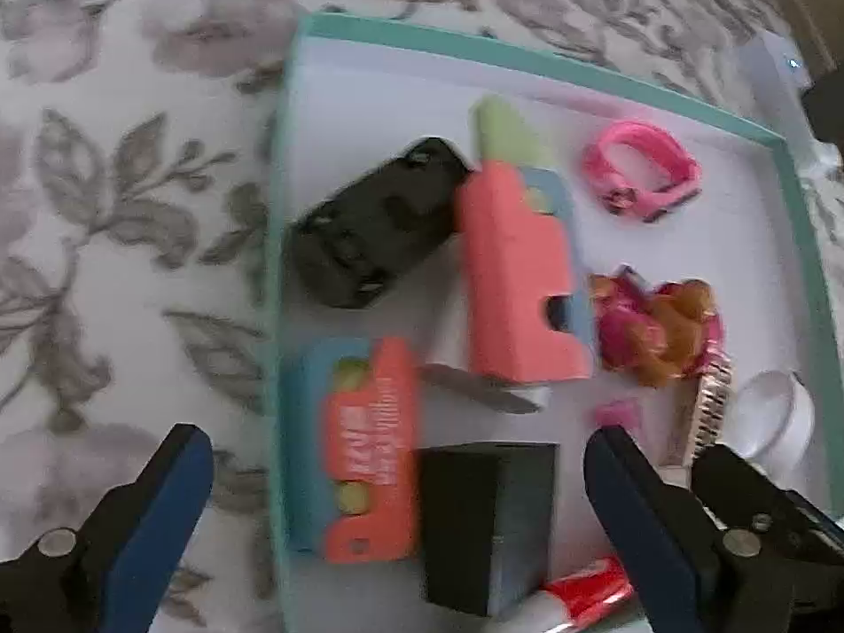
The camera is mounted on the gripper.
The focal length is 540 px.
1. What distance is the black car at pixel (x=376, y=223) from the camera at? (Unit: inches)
6.9 inches
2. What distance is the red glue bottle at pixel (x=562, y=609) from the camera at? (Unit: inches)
5.7 inches
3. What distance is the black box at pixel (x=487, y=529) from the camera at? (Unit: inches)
5.5 inches
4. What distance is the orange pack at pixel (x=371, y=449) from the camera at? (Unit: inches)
6.2 inches
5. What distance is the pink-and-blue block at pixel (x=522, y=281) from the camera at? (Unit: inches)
6.1 inches
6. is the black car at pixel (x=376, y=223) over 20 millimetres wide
Yes
